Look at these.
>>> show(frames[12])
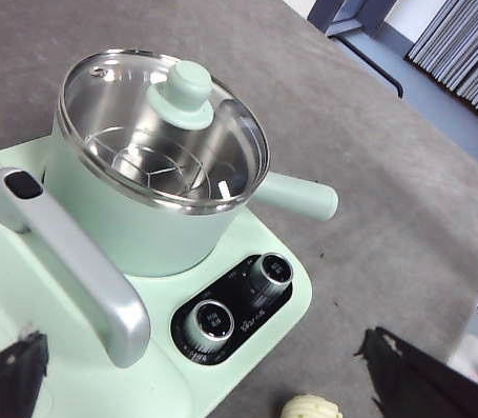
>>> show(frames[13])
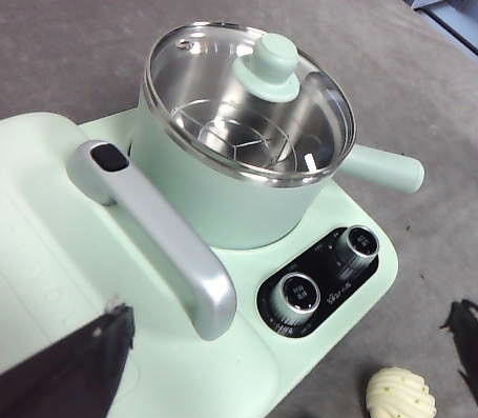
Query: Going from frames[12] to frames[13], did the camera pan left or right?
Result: left
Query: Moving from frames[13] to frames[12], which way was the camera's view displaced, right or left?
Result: right
